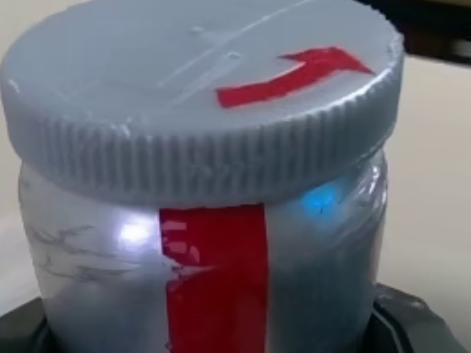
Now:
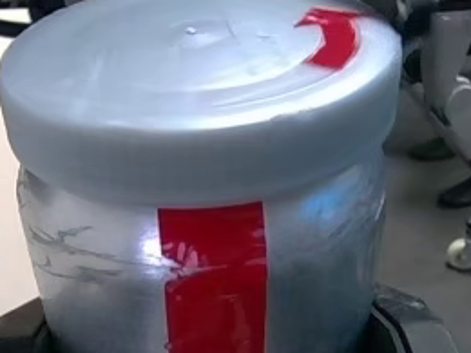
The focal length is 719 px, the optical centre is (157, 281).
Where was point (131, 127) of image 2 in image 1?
moved
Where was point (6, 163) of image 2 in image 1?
hidden
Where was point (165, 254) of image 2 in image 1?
moved
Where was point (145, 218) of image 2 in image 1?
moved
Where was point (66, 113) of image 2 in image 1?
moved
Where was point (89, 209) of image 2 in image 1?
moved
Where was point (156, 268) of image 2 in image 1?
moved
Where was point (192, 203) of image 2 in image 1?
moved
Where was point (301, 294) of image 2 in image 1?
on the gripper
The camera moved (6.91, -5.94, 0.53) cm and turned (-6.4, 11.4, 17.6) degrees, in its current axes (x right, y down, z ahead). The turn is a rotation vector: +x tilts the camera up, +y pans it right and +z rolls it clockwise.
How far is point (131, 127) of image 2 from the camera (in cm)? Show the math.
Match in image 1: it moved, so can't triangulate
Estimated depth ≈ 7.5 cm
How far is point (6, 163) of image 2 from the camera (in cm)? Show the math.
Match in image 1: hidden, so can't triangulate
Estimated depth ≈ 45.4 cm
